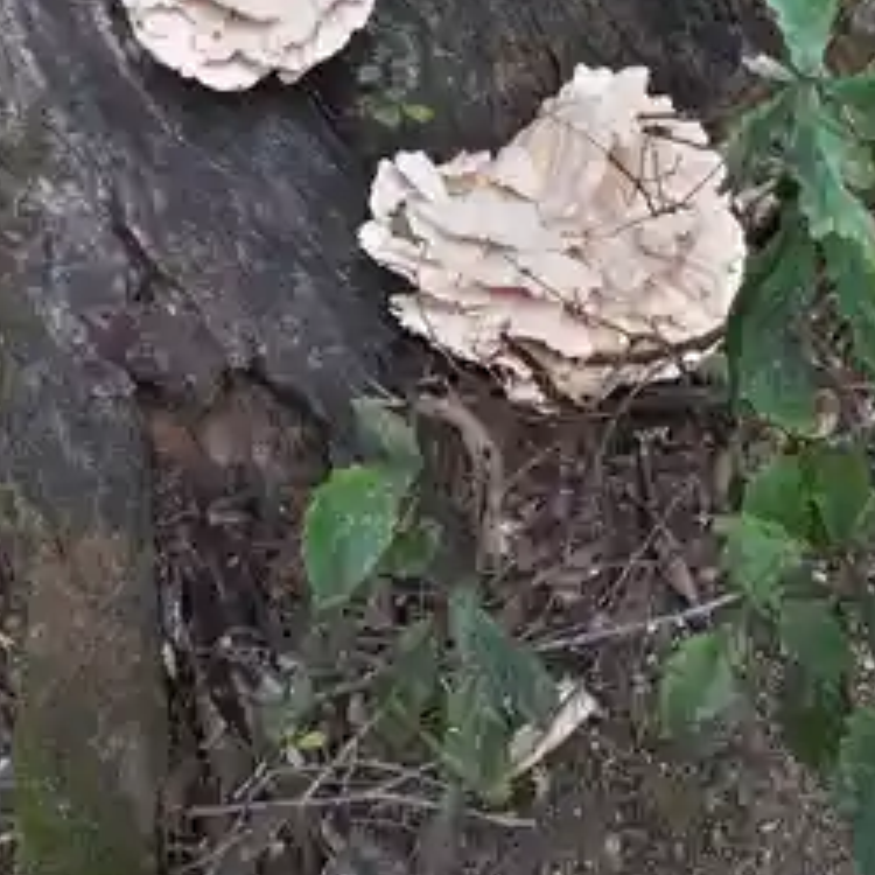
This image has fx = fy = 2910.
- Find the true width of the green leaf @ (488, 694). Use a full sentence.
- From the image, the width of the green leaf @ (488, 694) is estimated at 0.2 feet.
- So how long's the twig @ (344, 803)? Use a full sentence.
- At its longest, the twig @ (344, 803) measures roughly 0.7 feet.
- Work out how long the green leaf @ (488, 694) is. Use a full sentence.
- The real-world length of the green leaf @ (488, 694) comes to approximately 0.4 feet.
- Judging by the image, how wide do you think the white shelf mushroom @ (568, 243) is? Use a full sentence.
- The physical width of the white shelf mushroom @ (568, 243) comes out to 0.8 feet.
